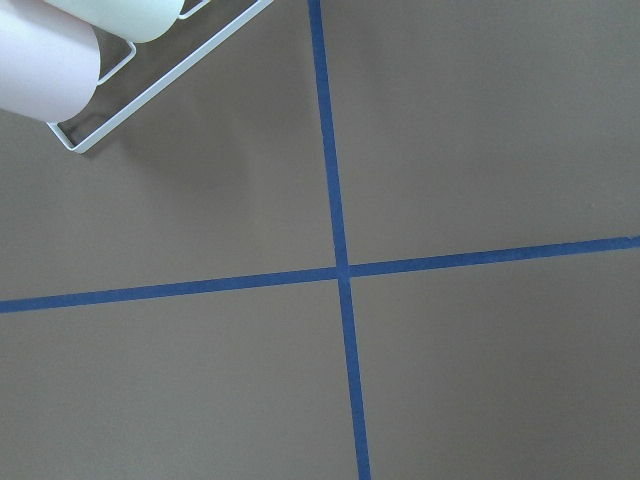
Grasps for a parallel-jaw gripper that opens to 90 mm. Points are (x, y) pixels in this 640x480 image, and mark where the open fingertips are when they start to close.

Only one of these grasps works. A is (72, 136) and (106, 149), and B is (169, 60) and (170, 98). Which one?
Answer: B

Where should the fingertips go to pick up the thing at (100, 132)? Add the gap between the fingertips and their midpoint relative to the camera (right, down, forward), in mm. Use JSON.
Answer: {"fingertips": [[140, 80], [157, 111]], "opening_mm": 29, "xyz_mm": [-139, -120, 379]}

